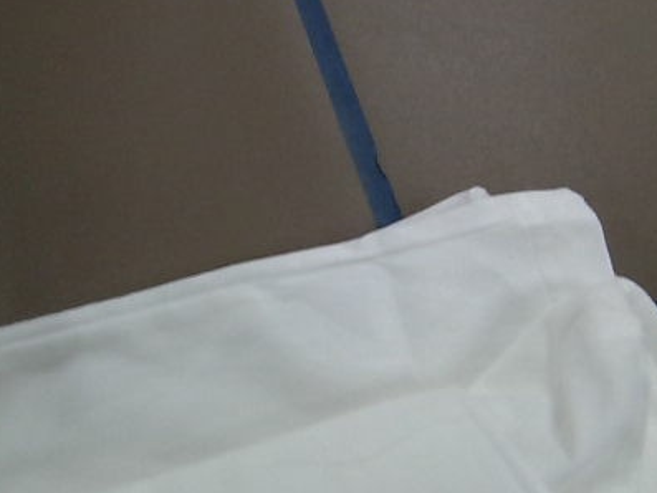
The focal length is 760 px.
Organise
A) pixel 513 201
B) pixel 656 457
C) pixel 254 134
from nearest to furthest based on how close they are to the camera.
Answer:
pixel 656 457
pixel 513 201
pixel 254 134

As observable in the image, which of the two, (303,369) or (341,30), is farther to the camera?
(341,30)

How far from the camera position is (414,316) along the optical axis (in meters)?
0.248

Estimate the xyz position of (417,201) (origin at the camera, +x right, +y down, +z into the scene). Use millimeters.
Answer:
(32, -16, 272)

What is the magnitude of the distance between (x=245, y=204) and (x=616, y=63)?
149 millimetres

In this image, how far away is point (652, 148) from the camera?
0.275 meters

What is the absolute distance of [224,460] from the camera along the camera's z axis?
237mm

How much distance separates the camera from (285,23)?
304mm

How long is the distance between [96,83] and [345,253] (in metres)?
0.125

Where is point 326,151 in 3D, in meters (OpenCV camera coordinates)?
(-0.001, -0.035, 0.282)

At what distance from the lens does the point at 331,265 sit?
9.85 inches

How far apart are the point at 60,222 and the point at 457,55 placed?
0.528 feet

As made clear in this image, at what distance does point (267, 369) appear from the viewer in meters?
0.243

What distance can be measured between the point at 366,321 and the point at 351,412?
1.16 inches

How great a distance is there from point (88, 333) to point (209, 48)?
0.406 ft

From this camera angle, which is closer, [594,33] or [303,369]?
[303,369]

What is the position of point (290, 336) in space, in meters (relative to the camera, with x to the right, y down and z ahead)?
(-0.012, 0.029, 0.244)

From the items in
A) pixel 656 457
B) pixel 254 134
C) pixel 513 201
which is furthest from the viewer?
pixel 254 134

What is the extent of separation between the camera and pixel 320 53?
298mm

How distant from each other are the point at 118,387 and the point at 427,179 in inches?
5.04

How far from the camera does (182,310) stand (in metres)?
0.245

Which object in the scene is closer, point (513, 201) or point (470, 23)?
point (513, 201)

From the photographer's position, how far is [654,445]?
23.3 cm
